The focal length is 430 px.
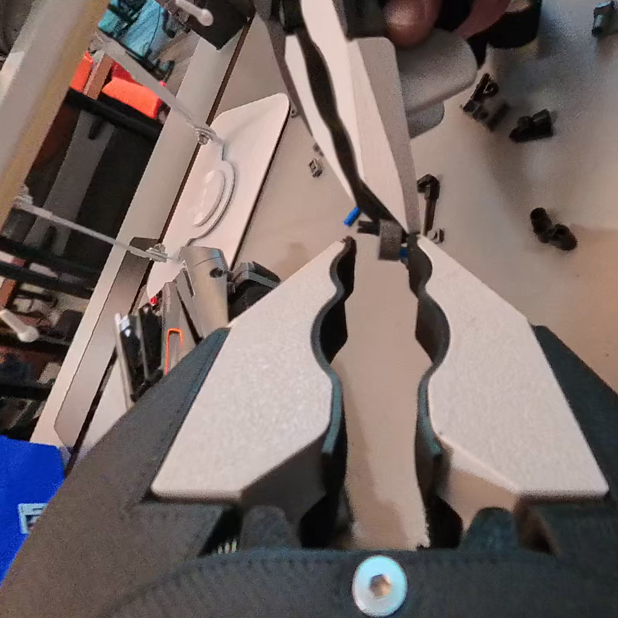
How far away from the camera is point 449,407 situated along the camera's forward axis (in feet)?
0.240

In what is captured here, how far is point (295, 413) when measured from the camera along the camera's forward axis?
0.077 m

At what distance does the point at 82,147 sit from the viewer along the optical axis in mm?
1294

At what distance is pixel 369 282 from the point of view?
26.3 centimetres

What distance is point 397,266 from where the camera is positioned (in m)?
0.249

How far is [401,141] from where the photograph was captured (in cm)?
14.1

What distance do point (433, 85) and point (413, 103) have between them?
0.011 metres

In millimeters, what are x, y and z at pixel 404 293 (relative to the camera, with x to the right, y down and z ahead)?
(57, -9, 240)

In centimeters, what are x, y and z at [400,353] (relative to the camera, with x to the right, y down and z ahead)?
(5.3, 2.4, 23.0)

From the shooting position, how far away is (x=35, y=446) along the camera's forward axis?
0.555 meters

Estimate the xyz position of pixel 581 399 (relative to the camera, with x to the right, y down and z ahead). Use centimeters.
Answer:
(4.9, 1.6, 7.0)

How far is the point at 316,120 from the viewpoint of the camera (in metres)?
0.179

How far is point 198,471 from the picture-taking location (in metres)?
0.071
